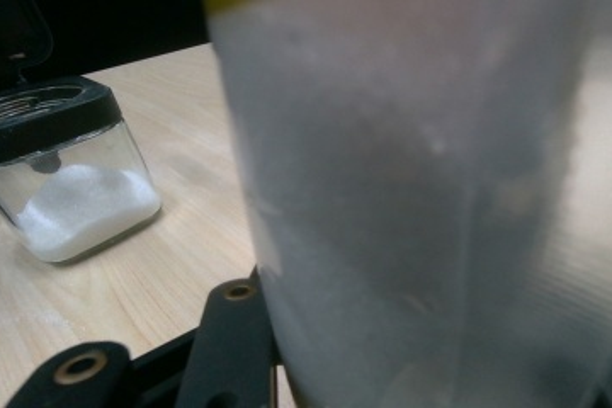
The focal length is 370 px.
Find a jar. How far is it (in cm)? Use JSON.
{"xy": [75, 194], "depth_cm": 19.9}
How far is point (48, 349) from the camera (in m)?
0.168
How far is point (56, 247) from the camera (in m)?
0.201
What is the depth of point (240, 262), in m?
0.203
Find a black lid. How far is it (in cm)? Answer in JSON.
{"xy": [48, 113], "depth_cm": 17.4}
